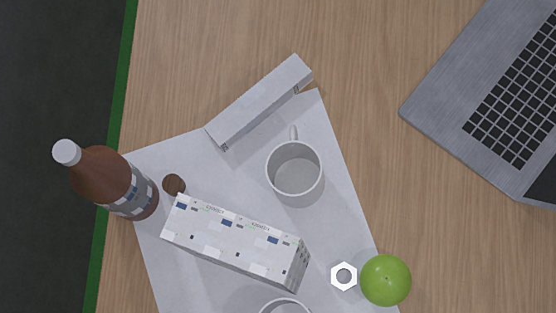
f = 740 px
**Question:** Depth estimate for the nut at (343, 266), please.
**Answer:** 111.9 centimetres

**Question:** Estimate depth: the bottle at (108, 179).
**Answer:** 99.3 centimetres

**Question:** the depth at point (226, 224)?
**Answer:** 95.8 centimetres

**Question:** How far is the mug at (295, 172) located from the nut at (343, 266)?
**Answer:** 17.0 centimetres

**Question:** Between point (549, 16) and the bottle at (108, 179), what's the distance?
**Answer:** 73.8 centimetres

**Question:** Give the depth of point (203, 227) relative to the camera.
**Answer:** 96.0 centimetres

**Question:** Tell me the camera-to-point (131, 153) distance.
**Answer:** 121.9 centimetres

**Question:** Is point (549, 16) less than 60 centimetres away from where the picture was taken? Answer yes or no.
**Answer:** No

